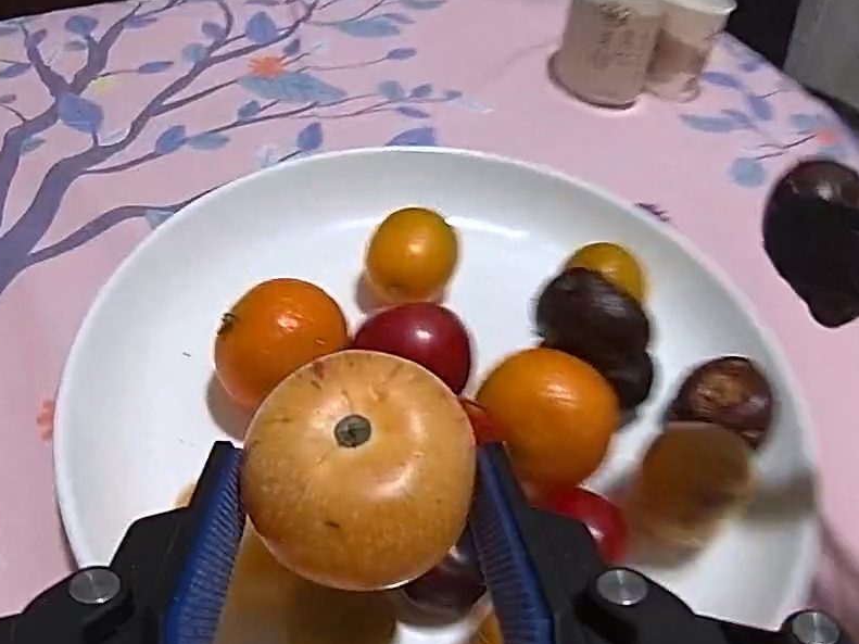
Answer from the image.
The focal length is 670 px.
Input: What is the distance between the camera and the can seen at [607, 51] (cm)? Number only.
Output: 40.3
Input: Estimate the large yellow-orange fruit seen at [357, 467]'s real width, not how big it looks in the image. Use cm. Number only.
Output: 4.0
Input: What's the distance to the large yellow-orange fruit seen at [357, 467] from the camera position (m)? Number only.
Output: 0.104
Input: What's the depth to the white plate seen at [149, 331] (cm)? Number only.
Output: 23.0
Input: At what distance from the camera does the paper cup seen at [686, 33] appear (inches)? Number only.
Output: 16.1
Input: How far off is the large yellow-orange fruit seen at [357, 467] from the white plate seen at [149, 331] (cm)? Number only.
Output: 14.6
